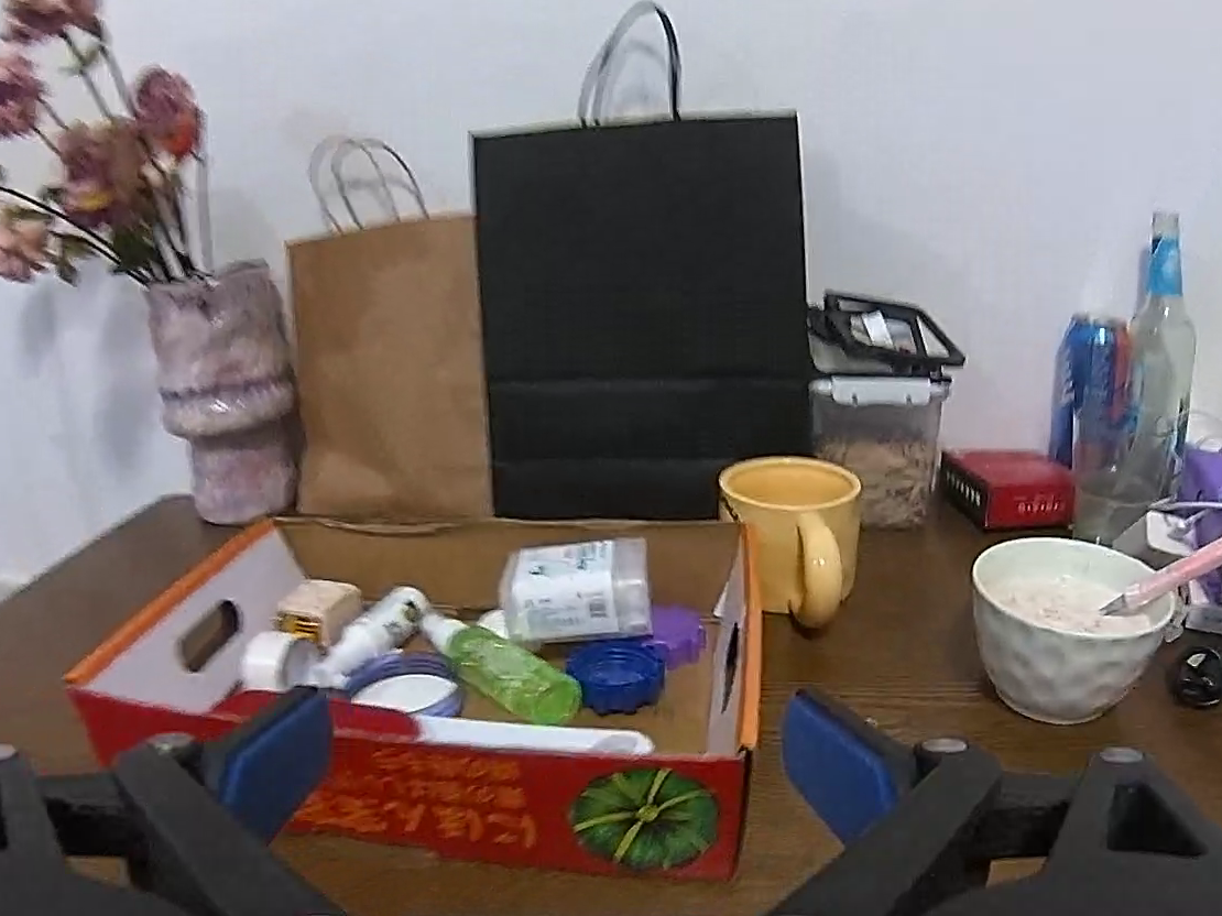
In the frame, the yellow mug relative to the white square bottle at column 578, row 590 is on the right.
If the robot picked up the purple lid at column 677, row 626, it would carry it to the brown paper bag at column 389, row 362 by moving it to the left in the frame.
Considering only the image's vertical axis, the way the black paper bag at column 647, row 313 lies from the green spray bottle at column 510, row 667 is up.
